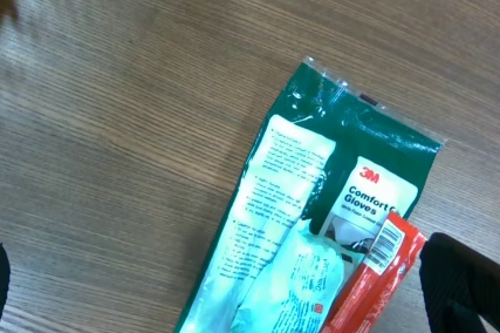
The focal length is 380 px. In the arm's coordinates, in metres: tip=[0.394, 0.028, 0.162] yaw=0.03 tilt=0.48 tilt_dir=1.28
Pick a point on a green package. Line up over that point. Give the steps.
Green package: pixel (337, 164)
Spot straight below the gripper: (181, 170)
Gap right in the image ≈ 0.110 m
Gap up in the image ≈ 0.005 m
Image right, in the arm's axes = (cos(yaw), sin(yaw)) = (cos(0.03), sin(0.03)) = (1.000, 0.030)
Image up, in the arm's axes = (-sin(yaw), cos(yaw)) = (-0.030, 1.000)
Move = gap right × image right + gap up × image up = 0.110 × (1.000, 0.030) + 0.005 × (-0.030, 1.000) = (0.110, 0.008) m
New position = tip + move = (0.394, 0.028) + (0.110, 0.008) = (0.504, 0.036) m
Distance to move = √(0.110² + 0.008²) = 0.110 m
Lined up already (within 0.02 m)? 0.110 ≥ 0.02, so no
